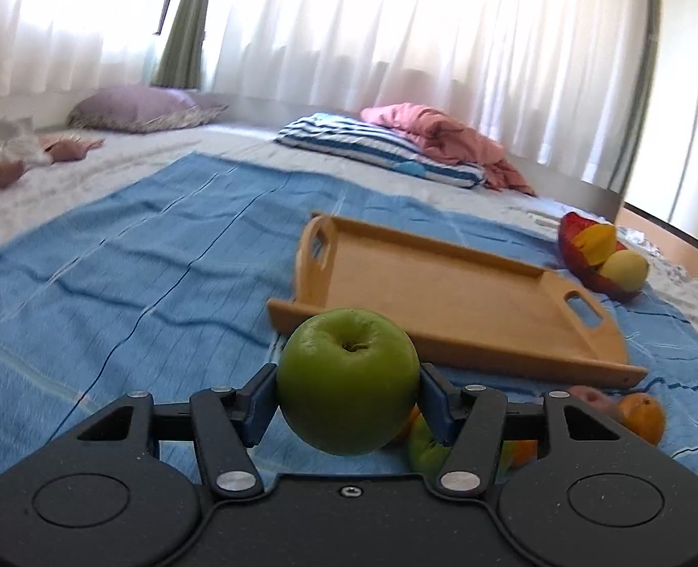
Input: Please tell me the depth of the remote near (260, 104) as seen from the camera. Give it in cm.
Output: Not visible
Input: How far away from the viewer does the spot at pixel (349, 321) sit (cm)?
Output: 13.5
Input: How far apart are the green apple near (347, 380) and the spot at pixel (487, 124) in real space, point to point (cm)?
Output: 179.8
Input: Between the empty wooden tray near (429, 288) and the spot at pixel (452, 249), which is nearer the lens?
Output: empty wooden tray near (429, 288)
